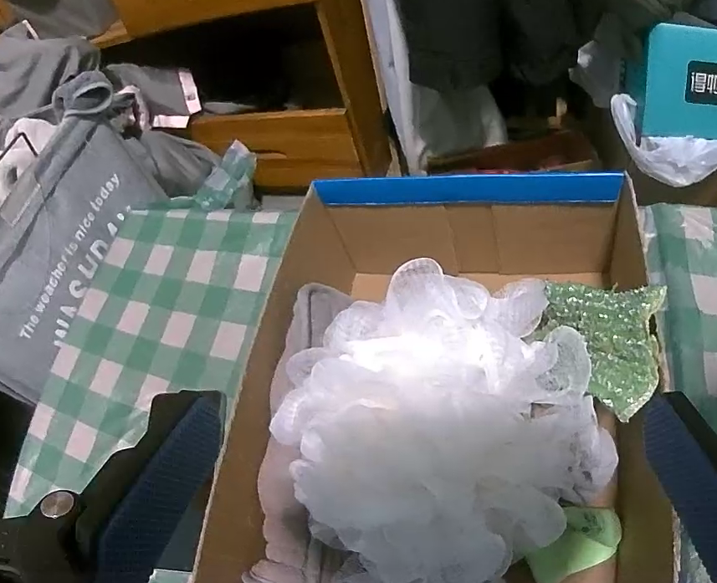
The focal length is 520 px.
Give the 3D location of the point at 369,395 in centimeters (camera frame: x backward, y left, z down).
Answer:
(-21.9, -0.4, 4.5)

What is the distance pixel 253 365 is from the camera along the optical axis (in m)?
0.30

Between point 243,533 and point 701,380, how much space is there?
31.3 cm

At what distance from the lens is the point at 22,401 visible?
514 millimetres

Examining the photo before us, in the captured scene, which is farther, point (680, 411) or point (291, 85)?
point (291, 85)

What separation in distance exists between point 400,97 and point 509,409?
0.62 m

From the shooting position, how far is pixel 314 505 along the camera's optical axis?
0.22 metres

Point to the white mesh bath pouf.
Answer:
(432,436)

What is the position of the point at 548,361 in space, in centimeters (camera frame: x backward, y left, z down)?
(-24.6, -9.5, 3.7)

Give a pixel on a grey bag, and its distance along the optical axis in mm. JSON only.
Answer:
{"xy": [39, 268], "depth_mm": 488}

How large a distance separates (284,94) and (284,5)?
37.9 cm

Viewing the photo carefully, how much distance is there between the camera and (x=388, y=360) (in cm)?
22.4

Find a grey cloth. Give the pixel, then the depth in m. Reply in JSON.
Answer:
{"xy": [280, 501], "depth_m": 0.272}

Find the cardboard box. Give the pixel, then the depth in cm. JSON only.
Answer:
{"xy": [462, 218], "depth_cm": 36.1}

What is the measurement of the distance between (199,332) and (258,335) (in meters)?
0.18

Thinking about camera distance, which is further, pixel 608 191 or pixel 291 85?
pixel 291 85

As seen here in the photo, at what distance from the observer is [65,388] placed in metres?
0.45

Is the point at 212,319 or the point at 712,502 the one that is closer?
the point at 712,502

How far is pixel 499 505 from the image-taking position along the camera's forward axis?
0.631ft

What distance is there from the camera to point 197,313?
479 mm

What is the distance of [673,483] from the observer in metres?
0.08
